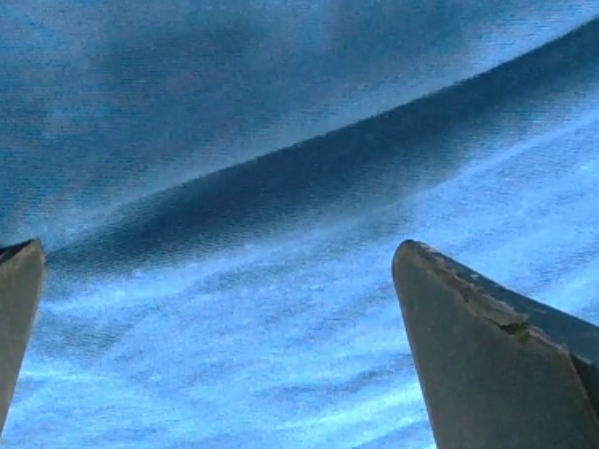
Measured from the camera, the cloth at pixel 237,24 is 11.8cm away.
Measured from the camera, the spot at 322,229 is 15.8cm away.
Measured from the camera, the spot at 20,13 is 10.7cm away.
Measured from the camera, the spot at 574,285 is 18.8cm away.
Measured from the camera, the spot at 247,385 is 19.4cm away.
